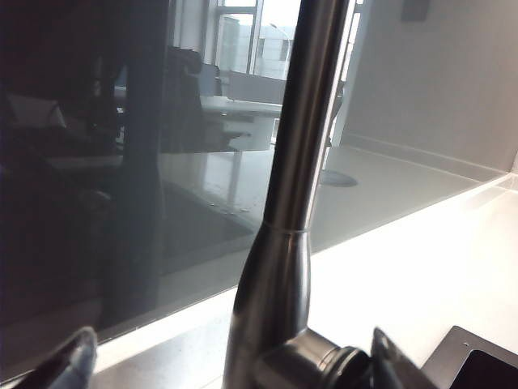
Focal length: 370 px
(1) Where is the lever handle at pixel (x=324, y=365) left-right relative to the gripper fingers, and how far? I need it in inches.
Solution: 1.4 in right
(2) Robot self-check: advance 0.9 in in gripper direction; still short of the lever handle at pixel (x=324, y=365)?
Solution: yes
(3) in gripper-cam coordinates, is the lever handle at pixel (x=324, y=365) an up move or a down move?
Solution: down
